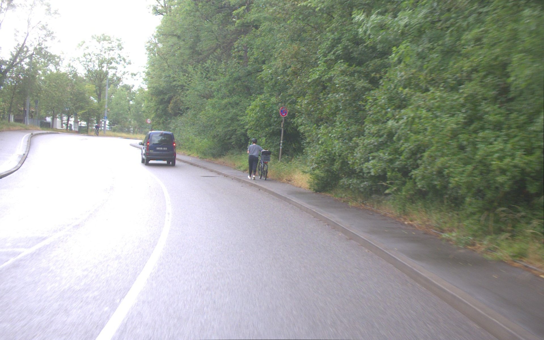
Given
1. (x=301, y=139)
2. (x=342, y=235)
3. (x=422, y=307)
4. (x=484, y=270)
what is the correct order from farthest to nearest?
1. (x=301, y=139)
2. (x=342, y=235)
3. (x=484, y=270)
4. (x=422, y=307)

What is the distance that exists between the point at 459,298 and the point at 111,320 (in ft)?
11.1

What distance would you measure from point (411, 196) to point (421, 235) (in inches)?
140

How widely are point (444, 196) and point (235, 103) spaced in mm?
33015

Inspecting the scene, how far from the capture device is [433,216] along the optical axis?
17.7 meters

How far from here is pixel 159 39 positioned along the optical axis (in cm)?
7086

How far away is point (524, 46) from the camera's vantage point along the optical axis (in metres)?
12.6

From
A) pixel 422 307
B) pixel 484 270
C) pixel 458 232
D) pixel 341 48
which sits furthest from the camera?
pixel 341 48

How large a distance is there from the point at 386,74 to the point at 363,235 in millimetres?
6021

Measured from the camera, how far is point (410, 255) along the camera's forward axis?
1273 cm

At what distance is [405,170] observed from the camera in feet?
64.4

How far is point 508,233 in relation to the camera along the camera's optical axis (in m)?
14.1

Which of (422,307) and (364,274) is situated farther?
(364,274)

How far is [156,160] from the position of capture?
167ft

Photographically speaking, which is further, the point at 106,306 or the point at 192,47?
the point at 192,47

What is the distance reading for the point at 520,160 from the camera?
12333 millimetres

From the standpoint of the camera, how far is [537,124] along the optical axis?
545 inches

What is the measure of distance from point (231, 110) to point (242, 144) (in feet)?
22.6

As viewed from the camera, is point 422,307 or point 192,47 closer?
point 422,307

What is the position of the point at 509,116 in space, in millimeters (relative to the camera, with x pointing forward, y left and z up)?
(12746, -3140, 654)

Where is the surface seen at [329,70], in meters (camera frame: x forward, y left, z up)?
(24.36, -1.49, 2.39)

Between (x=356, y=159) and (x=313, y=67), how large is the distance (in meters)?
4.64

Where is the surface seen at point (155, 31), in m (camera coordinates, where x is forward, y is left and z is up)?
(70.72, 8.37, 9.78)
